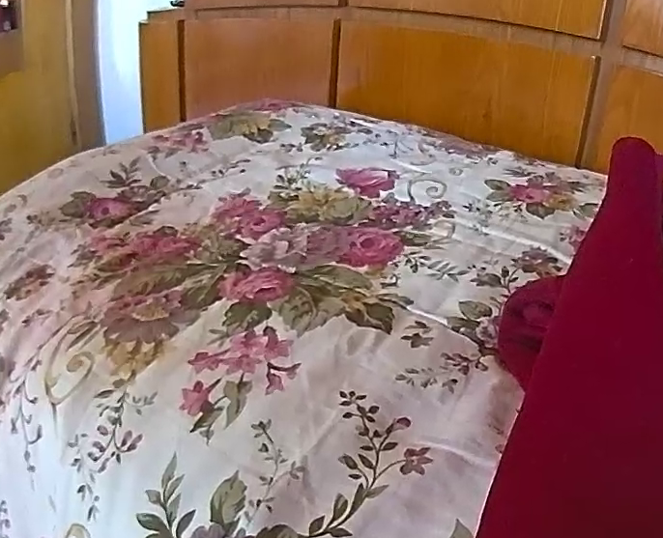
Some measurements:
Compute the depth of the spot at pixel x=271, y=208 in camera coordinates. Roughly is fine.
48 cm.
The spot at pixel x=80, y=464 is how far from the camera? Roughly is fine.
27 cm.
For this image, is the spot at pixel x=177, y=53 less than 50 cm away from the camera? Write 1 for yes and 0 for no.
0
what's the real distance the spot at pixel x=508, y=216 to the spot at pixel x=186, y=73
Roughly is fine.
82 cm.
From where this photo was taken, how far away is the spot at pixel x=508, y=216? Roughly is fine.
46 cm.
